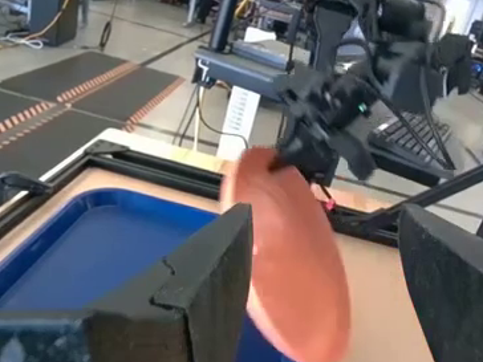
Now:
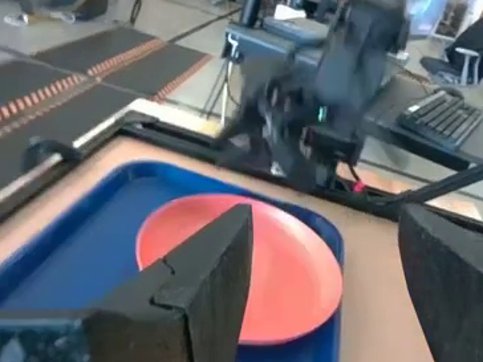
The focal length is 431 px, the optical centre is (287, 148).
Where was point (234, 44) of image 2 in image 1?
[204, 69]
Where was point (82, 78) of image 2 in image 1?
[51, 105]
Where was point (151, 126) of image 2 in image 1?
[122, 156]
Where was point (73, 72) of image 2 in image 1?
[42, 99]
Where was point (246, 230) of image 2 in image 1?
on the gripper
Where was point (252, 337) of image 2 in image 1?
out of view
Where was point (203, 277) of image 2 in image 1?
on the gripper
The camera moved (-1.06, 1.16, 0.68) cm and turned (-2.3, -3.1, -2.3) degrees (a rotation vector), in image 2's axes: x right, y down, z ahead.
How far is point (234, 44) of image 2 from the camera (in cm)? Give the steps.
In image 1: (204, 69)
Lens distortion: small
With the camera's turn undone = (204, 69) rotated by (2.3, 3.1, 2.3) degrees = (231, 49)
Shift in y = 49 - 44 = 5 px, too small to triangulate
Estimated depth ≈ 152.2 cm
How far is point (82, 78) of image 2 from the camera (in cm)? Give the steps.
In image 1: (51, 105)
Lens distortion: small
With the camera's turn undone = (51, 105) rotated by (2.3, 3.1, 2.3) degrees = (82, 80)
Shift in y = 80 - 78 = 2 px, too small to triangulate
Estimated depth ≈ 346.4 cm
